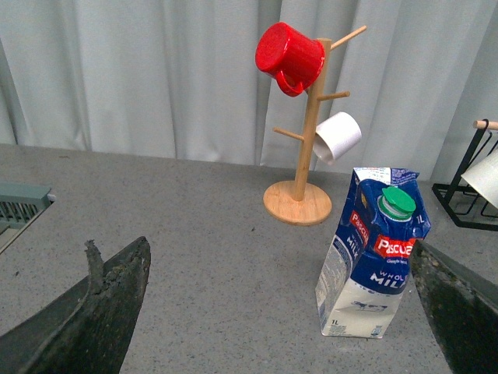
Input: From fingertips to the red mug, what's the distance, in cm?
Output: 35.7 centimeters
